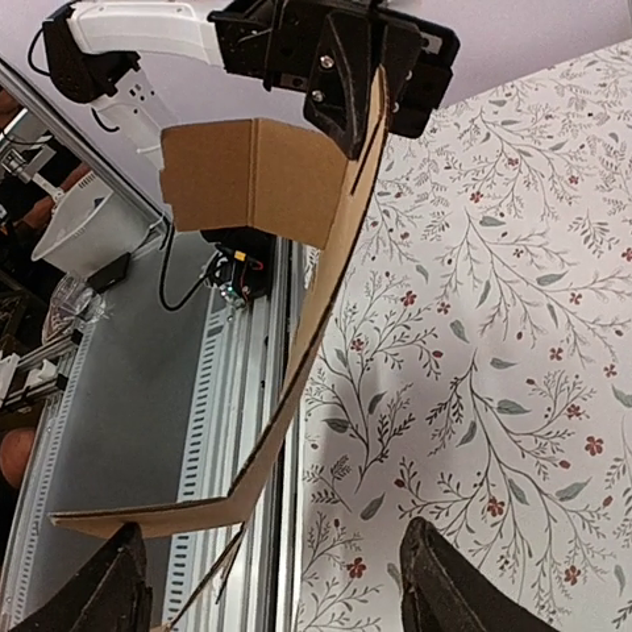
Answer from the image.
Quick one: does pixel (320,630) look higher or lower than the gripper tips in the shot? Lower
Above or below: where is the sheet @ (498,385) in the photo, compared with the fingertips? Above
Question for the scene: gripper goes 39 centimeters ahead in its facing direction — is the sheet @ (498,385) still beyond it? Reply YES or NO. NO
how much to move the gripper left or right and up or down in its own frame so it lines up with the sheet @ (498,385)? Right 20.9 centimeters and down 12.6 centimeters
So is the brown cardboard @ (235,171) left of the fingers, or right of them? Left
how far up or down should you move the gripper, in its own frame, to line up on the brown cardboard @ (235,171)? Up 5.8 centimeters
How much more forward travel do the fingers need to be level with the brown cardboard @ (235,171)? Roughly 18.4 centimeters
